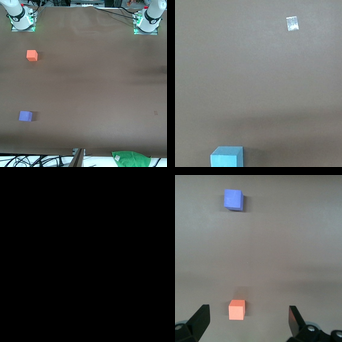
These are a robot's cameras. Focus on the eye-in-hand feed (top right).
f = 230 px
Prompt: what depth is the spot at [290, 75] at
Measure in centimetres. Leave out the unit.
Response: 54.8

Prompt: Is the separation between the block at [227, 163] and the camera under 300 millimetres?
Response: no

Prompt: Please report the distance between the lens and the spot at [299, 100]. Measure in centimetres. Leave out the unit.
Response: 55.1

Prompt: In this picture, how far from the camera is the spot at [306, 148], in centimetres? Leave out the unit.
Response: 56.1

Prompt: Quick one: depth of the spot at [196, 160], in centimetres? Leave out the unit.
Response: 60.9

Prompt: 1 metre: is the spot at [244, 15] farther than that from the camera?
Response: no

